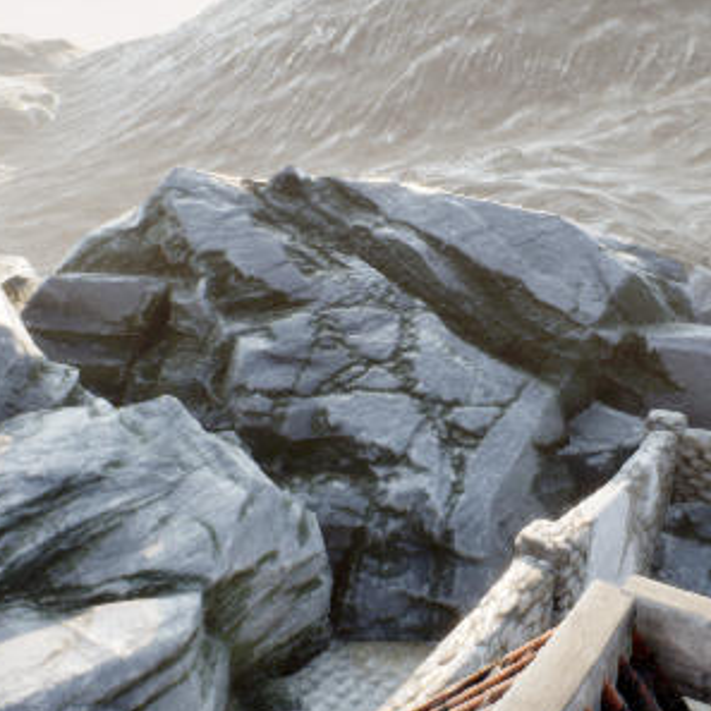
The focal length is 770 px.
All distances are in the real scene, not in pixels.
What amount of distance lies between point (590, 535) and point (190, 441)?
250 inches

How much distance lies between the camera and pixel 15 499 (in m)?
11.5

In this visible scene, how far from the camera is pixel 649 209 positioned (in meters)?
45.8

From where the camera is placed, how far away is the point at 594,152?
2388 inches

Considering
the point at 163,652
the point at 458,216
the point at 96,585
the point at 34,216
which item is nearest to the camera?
the point at 163,652

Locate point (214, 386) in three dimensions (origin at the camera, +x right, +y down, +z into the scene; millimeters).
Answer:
(-2730, 530, 16208)

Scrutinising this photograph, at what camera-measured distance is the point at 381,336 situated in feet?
52.3

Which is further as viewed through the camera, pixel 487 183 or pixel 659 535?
pixel 487 183

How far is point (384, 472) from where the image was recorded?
13.8 metres

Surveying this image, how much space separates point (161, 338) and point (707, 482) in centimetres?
1221

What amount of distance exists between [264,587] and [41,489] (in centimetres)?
336

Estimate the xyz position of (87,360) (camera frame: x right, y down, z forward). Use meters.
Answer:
(-5.82, -0.02, 18.25)

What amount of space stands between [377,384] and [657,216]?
3617 centimetres

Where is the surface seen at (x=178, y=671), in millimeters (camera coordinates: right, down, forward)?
(-1888, 3463, 9464)

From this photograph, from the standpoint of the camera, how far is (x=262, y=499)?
1185 cm

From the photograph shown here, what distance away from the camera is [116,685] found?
9.07 metres

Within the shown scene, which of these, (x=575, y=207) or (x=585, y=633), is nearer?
(x=585, y=633)

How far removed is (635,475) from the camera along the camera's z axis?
1245cm

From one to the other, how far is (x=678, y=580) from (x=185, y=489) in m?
8.76

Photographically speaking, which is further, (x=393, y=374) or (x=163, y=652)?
(x=393, y=374)

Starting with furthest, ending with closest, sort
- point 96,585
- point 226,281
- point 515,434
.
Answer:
1. point 226,281
2. point 515,434
3. point 96,585

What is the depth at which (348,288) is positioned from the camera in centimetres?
1688

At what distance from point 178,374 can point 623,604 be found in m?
14.7
